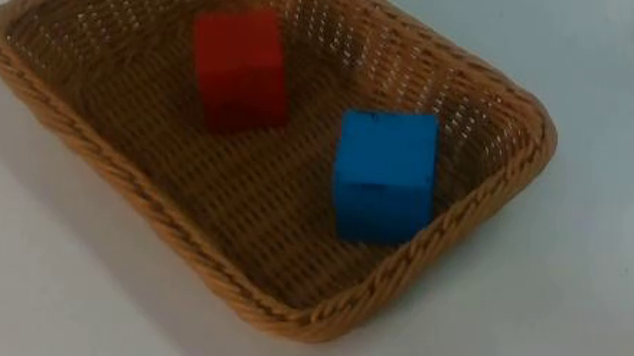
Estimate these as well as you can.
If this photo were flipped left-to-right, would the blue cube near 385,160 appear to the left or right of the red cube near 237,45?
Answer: left
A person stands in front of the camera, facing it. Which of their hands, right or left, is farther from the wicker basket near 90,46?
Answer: left
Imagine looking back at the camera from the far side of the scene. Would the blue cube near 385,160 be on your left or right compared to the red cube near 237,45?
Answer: left
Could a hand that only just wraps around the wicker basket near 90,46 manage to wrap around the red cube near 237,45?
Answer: yes
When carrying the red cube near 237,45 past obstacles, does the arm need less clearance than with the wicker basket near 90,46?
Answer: yes
